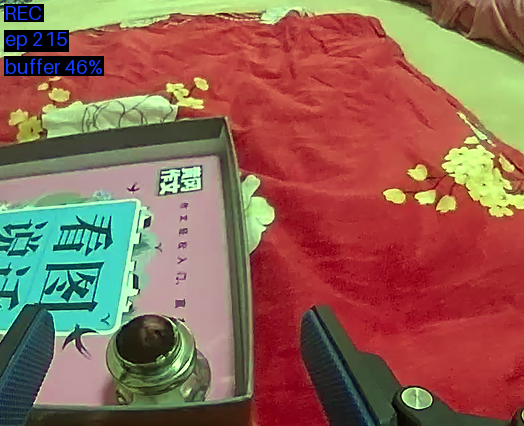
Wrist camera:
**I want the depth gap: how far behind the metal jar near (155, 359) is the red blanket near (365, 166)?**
170 mm

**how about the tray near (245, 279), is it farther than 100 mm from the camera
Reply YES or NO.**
YES

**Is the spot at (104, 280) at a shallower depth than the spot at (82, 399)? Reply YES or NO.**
NO

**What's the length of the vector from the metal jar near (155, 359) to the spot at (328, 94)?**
332 mm

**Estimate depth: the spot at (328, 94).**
417 mm

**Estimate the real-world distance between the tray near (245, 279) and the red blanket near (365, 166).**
167 mm

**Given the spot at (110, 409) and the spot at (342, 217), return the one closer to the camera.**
the spot at (110, 409)

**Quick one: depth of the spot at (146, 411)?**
140 mm

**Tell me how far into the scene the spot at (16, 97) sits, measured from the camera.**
429 mm

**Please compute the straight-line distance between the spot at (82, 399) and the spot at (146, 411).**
53 mm

